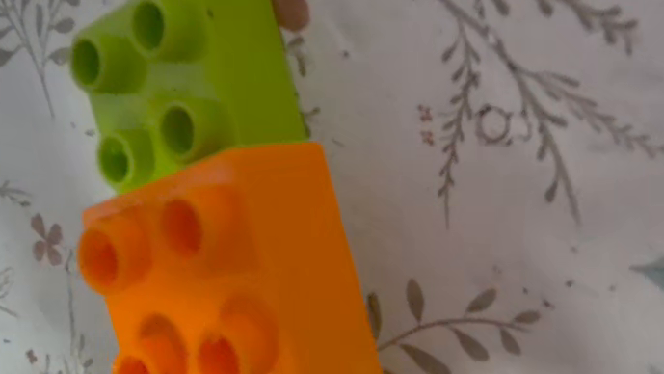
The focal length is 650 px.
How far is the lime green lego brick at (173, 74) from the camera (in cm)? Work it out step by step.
True size ≈ 3.4 cm
Edges: (89, 99), (283, 42)
Size in the image = sqrt((283 - 89)^2 + (99 - 42)^2) = 202 px
Depth = focal length * true size / size in the image = 650 * 3.4 / 202 = 10.9 cm
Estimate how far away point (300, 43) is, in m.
0.119
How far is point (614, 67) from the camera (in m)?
0.096
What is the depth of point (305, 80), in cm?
12.0
